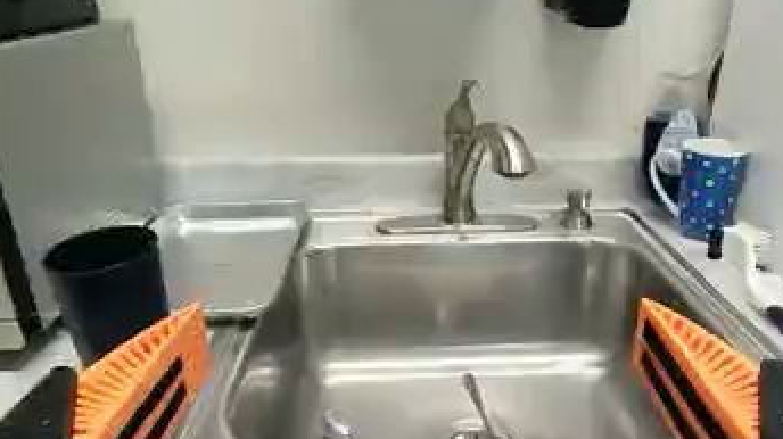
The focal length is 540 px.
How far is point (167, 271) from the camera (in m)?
0.755
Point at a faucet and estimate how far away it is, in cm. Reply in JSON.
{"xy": [467, 167], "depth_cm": 79.9}
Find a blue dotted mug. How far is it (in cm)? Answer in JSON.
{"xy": [711, 187], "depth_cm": 80.6}
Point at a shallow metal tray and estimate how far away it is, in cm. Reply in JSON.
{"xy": [265, 228], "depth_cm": 87.2}
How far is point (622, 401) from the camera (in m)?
0.794
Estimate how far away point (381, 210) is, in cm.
94.1
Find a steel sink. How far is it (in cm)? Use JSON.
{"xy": [451, 337], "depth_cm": 88.2}
